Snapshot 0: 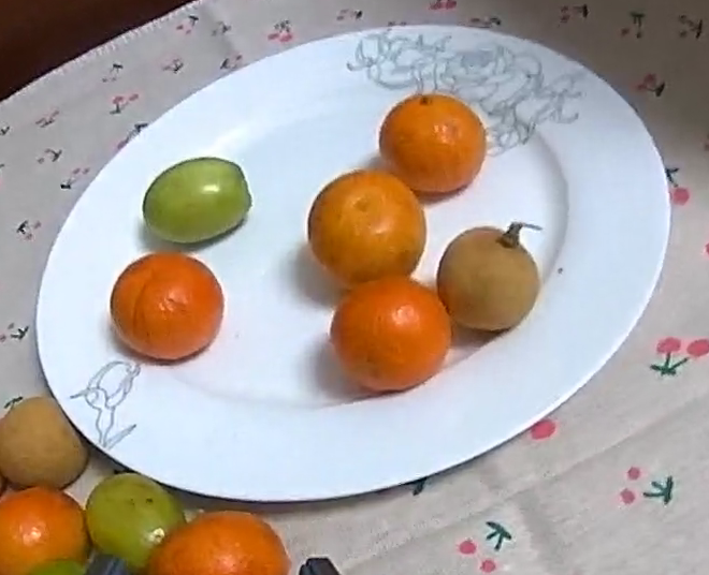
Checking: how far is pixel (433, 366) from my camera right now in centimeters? 19.7 cm
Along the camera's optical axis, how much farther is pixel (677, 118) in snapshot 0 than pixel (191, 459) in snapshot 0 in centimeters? 6.1 cm
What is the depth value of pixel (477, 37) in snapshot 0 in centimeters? 29.4 cm
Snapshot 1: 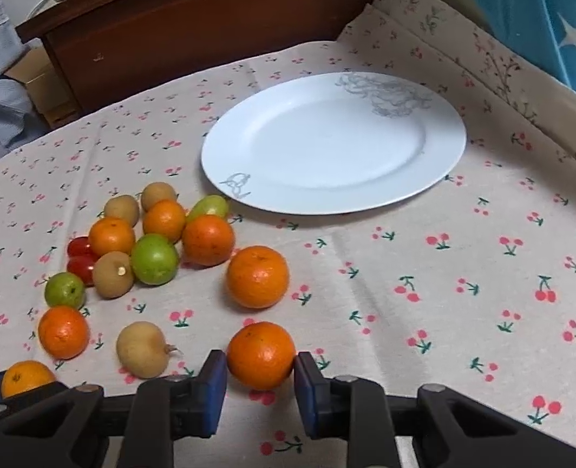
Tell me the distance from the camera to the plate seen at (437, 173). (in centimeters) 24.7 cm
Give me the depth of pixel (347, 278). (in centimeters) 21.5 cm
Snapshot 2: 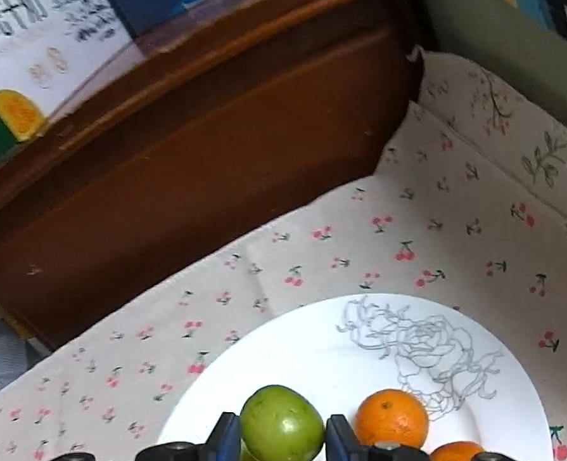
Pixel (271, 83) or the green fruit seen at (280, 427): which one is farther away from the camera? Pixel (271, 83)
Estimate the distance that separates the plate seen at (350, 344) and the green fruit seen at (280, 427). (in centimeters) 12.2 cm
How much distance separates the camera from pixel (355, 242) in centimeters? 32.4 cm
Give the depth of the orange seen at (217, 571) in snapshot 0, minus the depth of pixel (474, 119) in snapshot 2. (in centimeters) -9.9 cm
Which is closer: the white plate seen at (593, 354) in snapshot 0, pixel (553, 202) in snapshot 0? The white plate seen at (593, 354) in snapshot 0
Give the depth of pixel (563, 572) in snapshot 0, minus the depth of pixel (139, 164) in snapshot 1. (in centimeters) -18.6 cm
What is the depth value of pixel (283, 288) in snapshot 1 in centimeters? 20.3 cm
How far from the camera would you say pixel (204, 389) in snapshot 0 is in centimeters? 22.2 cm
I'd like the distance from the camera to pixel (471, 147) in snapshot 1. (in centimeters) 28.1 cm
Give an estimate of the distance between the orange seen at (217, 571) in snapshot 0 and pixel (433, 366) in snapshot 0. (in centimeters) 7.2 cm
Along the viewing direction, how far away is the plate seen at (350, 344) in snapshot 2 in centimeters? 25.0 cm
